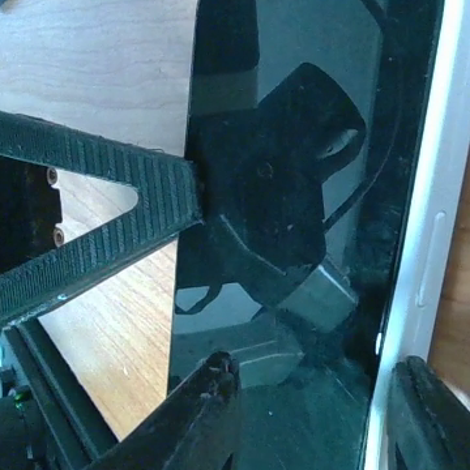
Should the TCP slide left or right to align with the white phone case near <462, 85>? Right.
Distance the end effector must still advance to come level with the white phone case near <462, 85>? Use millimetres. 13 mm.
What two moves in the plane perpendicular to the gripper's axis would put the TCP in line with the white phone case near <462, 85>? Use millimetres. 23 mm right; 51 mm up.
